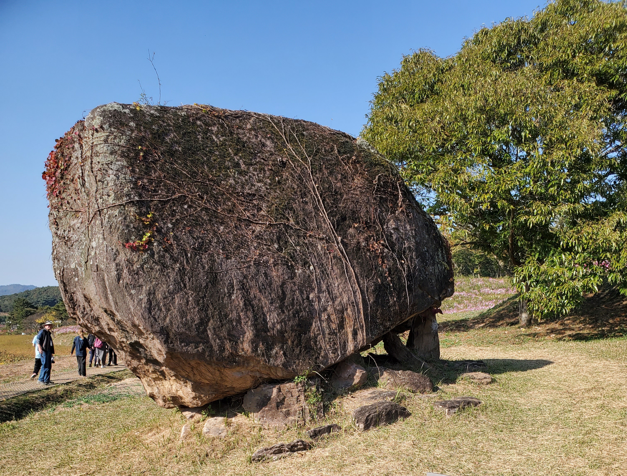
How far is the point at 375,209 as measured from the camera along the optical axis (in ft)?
25.6

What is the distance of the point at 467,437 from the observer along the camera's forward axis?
5.86 metres

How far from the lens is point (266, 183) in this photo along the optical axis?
280 inches

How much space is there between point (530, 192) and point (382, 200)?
6.91m

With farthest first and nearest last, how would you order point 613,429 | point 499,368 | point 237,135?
point 499,368, point 237,135, point 613,429

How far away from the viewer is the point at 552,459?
517 centimetres

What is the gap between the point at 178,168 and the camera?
650cm

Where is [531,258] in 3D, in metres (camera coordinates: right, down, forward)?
(6.42, 0.60, 13.09)

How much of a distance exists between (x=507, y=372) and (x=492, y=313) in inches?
451

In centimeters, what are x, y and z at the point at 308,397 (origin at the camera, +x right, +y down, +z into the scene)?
(-7, 232, 644)

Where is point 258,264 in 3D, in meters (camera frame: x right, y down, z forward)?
(-0.79, 0.38, 6.35)

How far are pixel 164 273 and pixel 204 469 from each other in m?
2.50

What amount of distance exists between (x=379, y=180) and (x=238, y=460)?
5.17 meters

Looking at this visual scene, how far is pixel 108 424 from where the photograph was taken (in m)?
8.01

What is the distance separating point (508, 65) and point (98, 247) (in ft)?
47.2

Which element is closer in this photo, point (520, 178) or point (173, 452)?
point (173, 452)

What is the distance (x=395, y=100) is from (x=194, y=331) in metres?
13.3

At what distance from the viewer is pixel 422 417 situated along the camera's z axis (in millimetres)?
6523

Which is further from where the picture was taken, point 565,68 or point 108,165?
point 565,68

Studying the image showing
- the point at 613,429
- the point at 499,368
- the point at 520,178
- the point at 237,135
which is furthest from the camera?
the point at 520,178

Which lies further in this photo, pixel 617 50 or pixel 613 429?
pixel 617 50

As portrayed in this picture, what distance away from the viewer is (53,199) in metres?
6.39

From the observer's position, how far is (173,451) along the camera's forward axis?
610 centimetres
